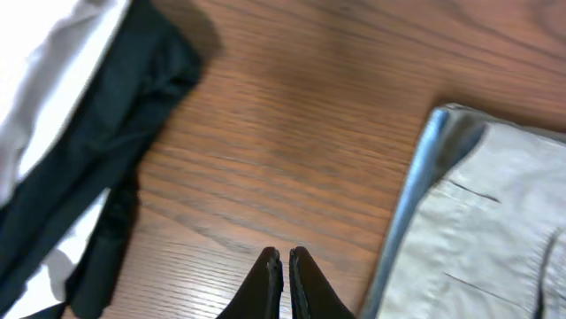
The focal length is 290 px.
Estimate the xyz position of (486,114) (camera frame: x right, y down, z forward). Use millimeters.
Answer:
(166, -37, 235)

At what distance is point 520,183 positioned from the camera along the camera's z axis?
232 millimetres

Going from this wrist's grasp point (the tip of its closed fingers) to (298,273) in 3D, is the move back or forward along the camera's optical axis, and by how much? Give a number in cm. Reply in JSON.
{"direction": "back", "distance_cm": 2.2}

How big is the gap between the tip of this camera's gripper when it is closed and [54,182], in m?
0.136

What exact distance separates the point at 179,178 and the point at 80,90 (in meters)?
0.098

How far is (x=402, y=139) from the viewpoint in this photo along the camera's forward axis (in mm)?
236

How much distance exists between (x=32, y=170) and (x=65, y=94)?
42 mm

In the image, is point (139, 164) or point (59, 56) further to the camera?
point (139, 164)

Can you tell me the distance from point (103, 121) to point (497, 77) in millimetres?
298

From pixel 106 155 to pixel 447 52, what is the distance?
0.269 m

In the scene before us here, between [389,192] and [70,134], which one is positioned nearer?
[70,134]

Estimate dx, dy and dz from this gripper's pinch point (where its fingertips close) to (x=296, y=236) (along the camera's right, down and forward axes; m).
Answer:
(0.010, 0.027, 0.134)

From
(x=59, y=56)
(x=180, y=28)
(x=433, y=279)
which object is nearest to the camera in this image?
(x=59, y=56)

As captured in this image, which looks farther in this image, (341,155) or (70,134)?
(341,155)

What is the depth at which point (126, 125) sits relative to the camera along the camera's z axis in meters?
0.177

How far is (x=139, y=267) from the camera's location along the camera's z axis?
0.224m

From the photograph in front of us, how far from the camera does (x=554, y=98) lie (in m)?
0.240

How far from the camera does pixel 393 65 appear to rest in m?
0.239

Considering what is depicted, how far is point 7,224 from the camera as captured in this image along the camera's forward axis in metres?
0.141

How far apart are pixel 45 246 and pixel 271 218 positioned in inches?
5.62

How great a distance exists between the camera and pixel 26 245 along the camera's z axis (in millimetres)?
151

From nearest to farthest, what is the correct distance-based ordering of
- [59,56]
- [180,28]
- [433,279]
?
[59,56] → [433,279] → [180,28]

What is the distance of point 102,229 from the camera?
197 mm

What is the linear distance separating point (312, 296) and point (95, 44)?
16.7 centimetres

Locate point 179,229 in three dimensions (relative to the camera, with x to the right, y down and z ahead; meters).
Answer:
(-0.084, 0.055, 0.227)

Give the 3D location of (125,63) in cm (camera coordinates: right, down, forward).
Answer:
(-9.1, -5.5, 16.2)

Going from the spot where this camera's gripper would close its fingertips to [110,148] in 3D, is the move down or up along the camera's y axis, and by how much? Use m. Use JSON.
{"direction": "up", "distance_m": 0.041}
